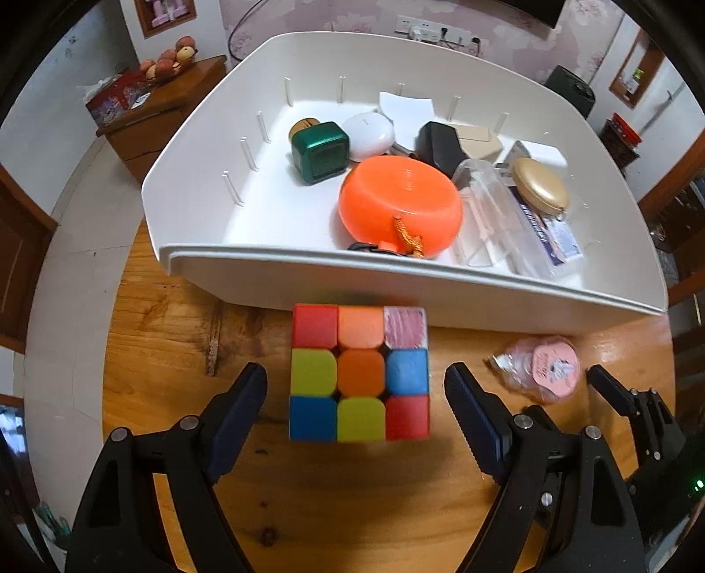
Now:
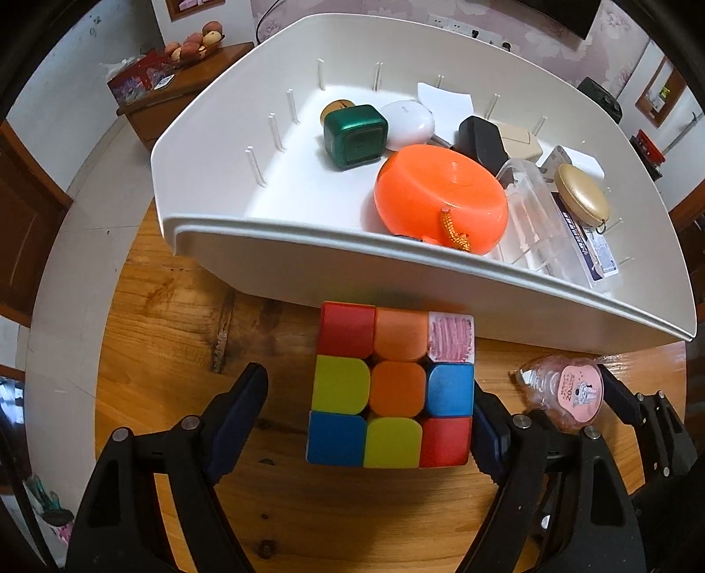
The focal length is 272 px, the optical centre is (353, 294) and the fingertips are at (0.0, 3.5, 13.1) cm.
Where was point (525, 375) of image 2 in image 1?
[498, 360]
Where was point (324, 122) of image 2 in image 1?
[291, 141]
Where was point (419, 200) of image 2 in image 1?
[375, 210]
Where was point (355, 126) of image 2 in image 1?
[319, 144]
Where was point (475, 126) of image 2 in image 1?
[432, 131]
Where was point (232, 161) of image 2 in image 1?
[210, 186]
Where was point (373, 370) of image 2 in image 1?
[338, 359]
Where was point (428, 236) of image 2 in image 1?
[385, 240]
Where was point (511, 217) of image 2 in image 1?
[471, 212]
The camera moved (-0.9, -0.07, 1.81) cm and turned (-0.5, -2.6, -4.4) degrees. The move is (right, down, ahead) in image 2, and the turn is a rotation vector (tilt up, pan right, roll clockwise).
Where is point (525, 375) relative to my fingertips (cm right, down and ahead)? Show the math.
In image 1: (498, 360)
Lens distortion: too large to triangulate
Estimated depth: about 12.7 cm
Right of the camera: about 9.8 cm
Down from the camera: about 4.6 cm
From the fingertips = (right, down, depth) - fingertips = (9.8, 4.6, 12.7) - (0.0, 3.5, 13.1) = (9.8, 1.1, -0.4) cm
Is that point where the fingertips would close? no
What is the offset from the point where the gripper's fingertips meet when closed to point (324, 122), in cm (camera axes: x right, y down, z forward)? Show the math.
In image 1: (291, 141)
Lens distortion: too large to triangulate
Estimated depth: about 14.9 cm
Right of the camera: about -1.9 cm
Down from the camera: about -11.1 cm
From the fingertips = (right, down, depth) - fingertips = (-1.9, -11.1, 14.9) - (0.0, 3.5, 13.1) = (-1.9, -14.6, 1.8) cm
Is that point where the fingertips would close? no
